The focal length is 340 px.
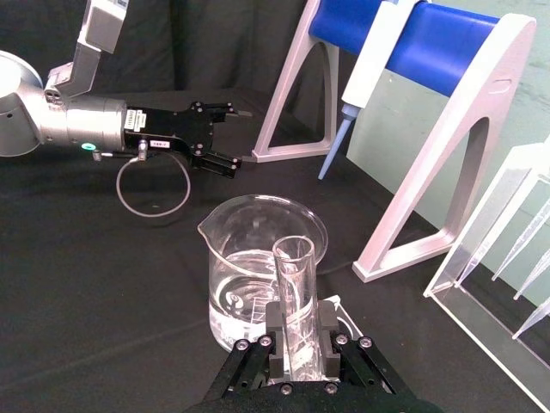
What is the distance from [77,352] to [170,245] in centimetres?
14.3

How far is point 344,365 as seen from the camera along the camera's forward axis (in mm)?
132

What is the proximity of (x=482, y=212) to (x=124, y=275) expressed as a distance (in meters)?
0.36

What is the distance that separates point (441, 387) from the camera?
0.990 feet

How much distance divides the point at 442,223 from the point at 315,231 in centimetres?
66.9

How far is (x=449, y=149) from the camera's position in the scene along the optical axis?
12.22 inches

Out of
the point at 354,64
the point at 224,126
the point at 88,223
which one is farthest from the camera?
the point at 354,64

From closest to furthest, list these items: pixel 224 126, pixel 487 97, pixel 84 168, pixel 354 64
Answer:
pixel 487 97, pixel 84 168, pixel 224 126, pixel 354 64

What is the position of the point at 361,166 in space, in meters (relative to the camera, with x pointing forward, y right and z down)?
(1.021, 0.263, -0.123)

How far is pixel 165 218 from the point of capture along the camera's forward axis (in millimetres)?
429

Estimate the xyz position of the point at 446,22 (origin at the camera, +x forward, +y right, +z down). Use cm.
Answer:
(31.1, 16.0, -17.1)

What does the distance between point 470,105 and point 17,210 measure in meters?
0.50

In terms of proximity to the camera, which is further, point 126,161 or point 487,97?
point 126,161

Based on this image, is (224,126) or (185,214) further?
(224,126)

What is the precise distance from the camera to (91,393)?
0.26 m

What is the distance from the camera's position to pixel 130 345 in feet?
0.97

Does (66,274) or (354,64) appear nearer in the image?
(66,274)

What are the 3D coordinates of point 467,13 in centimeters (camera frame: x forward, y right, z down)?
(30.0, 17.2, -17.3)

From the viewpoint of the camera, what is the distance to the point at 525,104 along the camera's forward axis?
61.3 centimetres

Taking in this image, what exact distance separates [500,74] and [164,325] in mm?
367

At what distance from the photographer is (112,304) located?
0.32m

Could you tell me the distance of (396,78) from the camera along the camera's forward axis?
2.763 ft

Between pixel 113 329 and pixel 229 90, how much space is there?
64.9 centimetres
